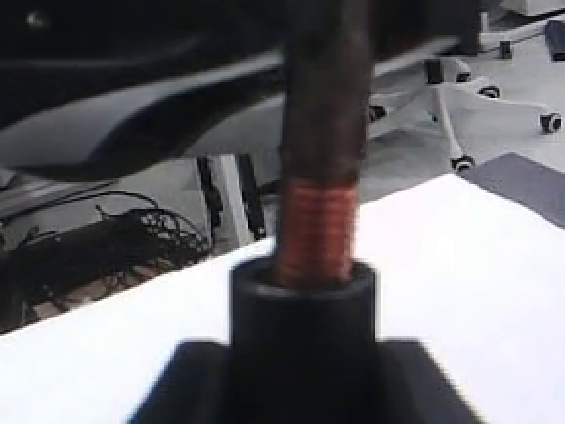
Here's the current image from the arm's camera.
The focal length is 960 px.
So how far away from us is the black sleeve located at (x=302, y=417) in this picture? (in cm)
Roughly 11 centimetres.
Give me the depth of the spot at pixel (x=241, y=212). (in cm)
I'd say 217 centimetres.
In three-dimensional space, how far apart are the spot at pixel (x=241, y=212) and the black sleeve located at (x=302, y=417)? (in cm)
They're about 206 centimetres apart.
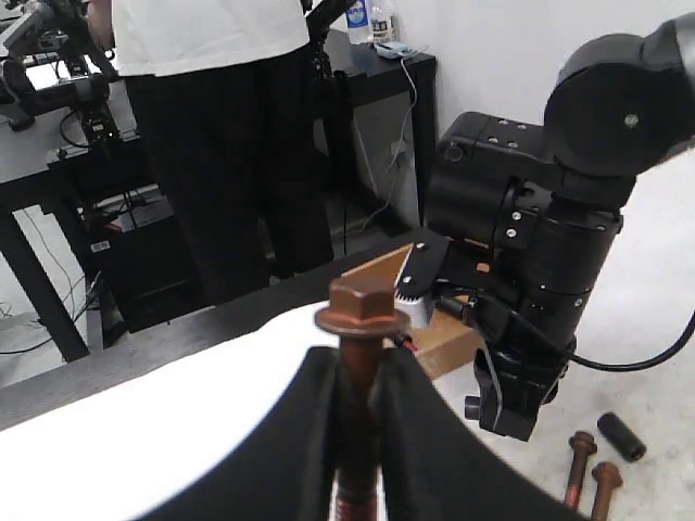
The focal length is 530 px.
So how far away from us is the spot at pixel (x=573, y=299) in this picture? (in cm)
Roughly 32 centimetres.
Give me the depth of the rusty hex-head steel bolt located at (x=361, y=315). (in cm)
I'd say 11 centimetres.
In three-dimensional space, how far apart are the rusty hex-head steel bolt located at (x=361, y=315) and the spot at pixel (x=365, y=230)? (in cm)
They're about 205 centimetres apart.
